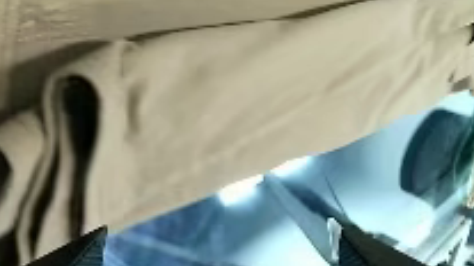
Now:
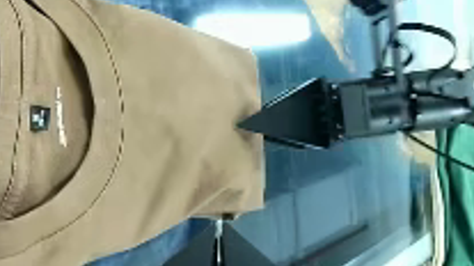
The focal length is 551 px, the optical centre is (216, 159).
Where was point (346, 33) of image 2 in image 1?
out of view
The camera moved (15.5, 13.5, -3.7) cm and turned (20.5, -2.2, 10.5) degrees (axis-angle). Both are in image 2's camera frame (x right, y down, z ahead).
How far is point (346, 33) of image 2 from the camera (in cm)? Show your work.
Match in image 1: out of view, so can't triangulate
Depth ~ 68.3 cm
